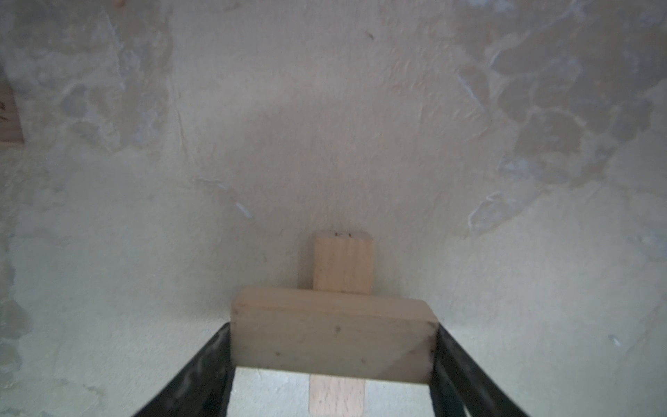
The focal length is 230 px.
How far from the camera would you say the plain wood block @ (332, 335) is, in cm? 8.2
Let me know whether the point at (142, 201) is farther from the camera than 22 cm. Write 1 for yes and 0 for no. 0
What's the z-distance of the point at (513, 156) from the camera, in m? 0.107
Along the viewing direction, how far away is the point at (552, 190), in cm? 10.8
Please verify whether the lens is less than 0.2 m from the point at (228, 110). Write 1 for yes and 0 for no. 1
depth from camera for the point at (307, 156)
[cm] 10.8
